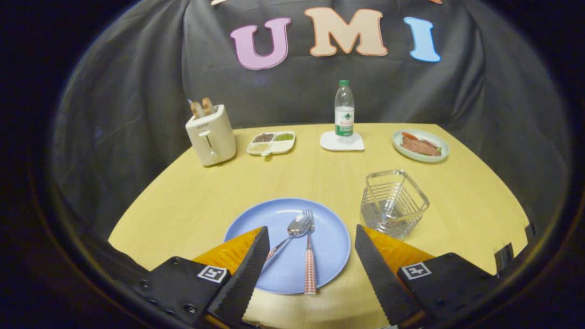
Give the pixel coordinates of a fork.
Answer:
(309, 253)

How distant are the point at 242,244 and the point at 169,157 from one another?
987 mm

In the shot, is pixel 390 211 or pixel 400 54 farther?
pixel 400 54

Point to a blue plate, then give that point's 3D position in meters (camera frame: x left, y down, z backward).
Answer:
(332, 240), at (-0.061, 0.141, -0.256)

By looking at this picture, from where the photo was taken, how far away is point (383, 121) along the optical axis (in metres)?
0.71

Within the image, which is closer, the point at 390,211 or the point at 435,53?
the point at 390,211

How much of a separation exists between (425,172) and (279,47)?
77.1 centimetres

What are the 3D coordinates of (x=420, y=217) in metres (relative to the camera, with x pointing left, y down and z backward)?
(-0.174, 0.088, -0.187)

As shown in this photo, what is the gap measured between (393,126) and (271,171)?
0.54m

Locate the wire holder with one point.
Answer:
[394, 203]

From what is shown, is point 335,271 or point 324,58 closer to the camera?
point 335,271

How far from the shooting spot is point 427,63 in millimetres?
487

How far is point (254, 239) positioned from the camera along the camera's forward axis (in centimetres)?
12.2

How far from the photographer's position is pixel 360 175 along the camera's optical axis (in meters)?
0.40

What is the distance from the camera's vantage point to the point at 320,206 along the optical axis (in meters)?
0.30

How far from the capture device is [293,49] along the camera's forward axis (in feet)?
1.97

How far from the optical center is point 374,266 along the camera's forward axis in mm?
85

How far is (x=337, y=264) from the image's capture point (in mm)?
211

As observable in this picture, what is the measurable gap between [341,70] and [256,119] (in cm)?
47.4

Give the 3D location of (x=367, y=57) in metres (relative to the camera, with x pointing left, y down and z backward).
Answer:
(-0.299, -0.514, -0.560)
